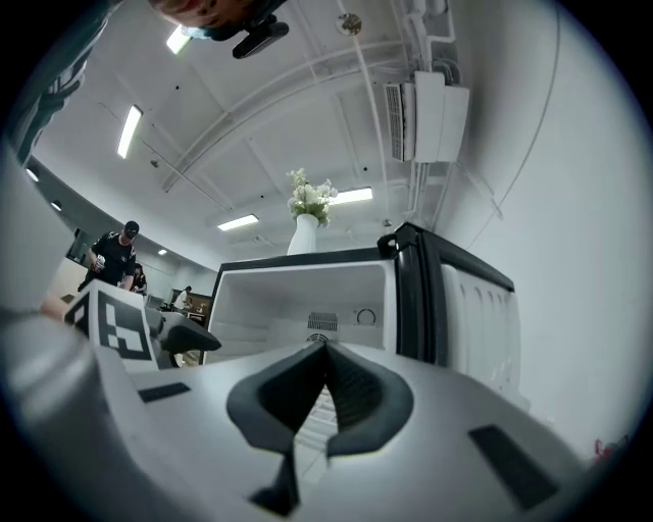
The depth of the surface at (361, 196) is seven feet.
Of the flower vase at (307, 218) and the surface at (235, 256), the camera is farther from the surface at (235, 256).
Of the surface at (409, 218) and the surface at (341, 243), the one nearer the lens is the surface at (409, 218).
